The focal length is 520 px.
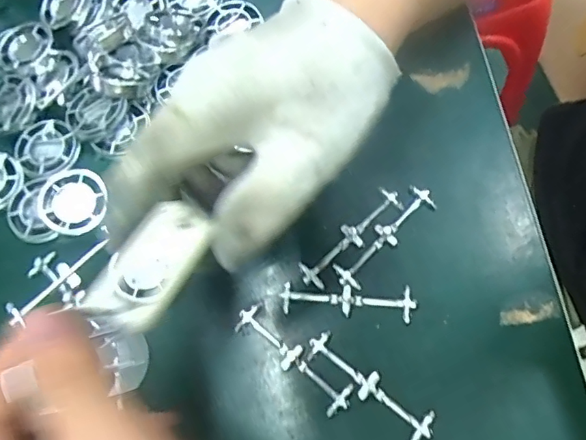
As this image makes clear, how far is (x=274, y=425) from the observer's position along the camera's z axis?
0.263 m

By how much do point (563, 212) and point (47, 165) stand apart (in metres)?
0.373

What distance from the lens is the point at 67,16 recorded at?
0.342m

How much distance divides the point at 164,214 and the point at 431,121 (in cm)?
18.0

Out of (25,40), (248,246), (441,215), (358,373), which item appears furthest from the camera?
(25,40)

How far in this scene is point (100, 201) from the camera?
0.300 m

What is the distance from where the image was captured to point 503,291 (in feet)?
0.908

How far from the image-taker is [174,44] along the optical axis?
323 mm

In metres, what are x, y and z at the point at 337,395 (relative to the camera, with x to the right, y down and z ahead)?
(0.022, 0.088, 0.259)

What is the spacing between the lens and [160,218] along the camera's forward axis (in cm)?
21.2

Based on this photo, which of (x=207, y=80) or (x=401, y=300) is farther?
(x=401, y=300)

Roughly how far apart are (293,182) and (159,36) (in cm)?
17.4

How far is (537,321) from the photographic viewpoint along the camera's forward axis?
0.268m

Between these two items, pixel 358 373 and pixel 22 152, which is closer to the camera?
pixel 358 373

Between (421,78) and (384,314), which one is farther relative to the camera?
(421,78)

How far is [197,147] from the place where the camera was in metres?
0.204

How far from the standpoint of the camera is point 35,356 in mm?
162

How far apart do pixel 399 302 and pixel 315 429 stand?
77 mm

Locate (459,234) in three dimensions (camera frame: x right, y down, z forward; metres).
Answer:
(0.093, 0.008, 0.290)

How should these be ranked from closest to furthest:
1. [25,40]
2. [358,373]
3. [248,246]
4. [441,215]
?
[248,246]
[358,373]
[441,215]
[25,40]

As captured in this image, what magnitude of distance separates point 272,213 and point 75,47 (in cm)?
21.0

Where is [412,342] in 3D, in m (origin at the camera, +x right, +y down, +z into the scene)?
(0.062, 0.064, 0.269)

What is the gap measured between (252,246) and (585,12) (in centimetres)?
98.7
